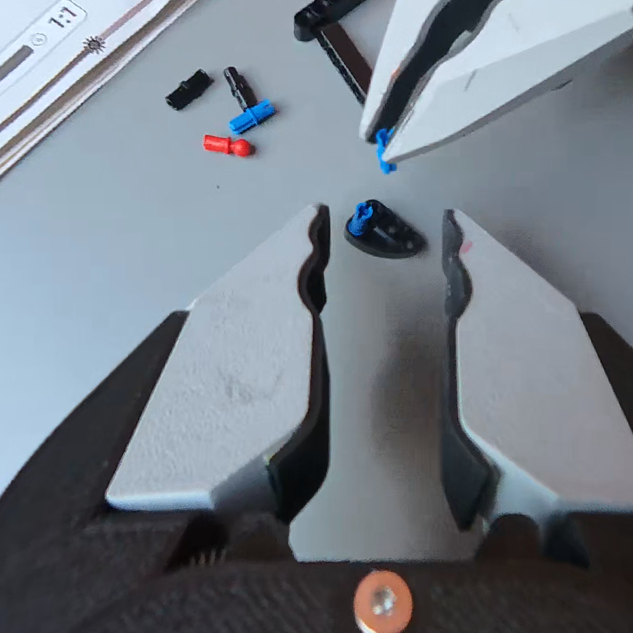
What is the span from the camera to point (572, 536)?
6.0 cm

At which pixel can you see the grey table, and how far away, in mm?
(629, 179), 171 mm

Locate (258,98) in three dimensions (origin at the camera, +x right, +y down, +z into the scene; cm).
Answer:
(-1.9, -7.7, 16.9)

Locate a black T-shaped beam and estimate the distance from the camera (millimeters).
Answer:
[335, 3], 166 millimeters

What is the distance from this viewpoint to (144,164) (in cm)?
16.5

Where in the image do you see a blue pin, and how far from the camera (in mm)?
[361, 221], 157 mm

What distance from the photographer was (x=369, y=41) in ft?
0.570

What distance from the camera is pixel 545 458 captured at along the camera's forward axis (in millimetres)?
67

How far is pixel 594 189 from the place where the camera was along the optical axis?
17.0cm

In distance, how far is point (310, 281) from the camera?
106 millimetres

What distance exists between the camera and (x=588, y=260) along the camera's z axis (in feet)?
0.547

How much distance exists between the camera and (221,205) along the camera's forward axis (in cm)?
16.4
